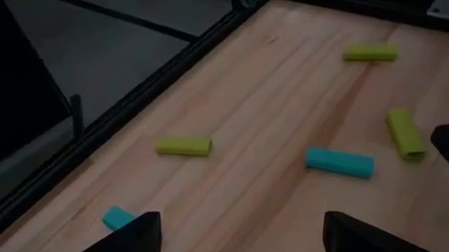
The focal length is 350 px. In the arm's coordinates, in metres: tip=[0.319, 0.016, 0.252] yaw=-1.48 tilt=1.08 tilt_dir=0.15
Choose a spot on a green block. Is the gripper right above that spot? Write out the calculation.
Green block: pixel (411, 147)
Spot straight below the gripper: below the image
Offset right in the image ≈ 0.206 m
Offset up in the image ≈ 0.231 m
Image right, in the arm's axes = (cos(yaw), sin(yaw)) = (cos(-1.48), sin(-1.48)) = (0.091, -0.996)
Image up, in the arm's axes = (-sin(yaw), cos(yaw)) = (0.996, 0.091)
Move = offset right × image right + offset up × image up = 0.206 × (0.091, -0.996) + 0.231 × (0.996, 0.091) = (0.249, -0.184) m
Goal = tip + move = (0.319, 0.016) + (0.249, -0.184) = (0.568, -0.168) m
Distance to move = √(0.249² + (-0.184)²) = 0.310 m
Lined up (within 0.02 m)? 0.310 ≥ 0.02, so no
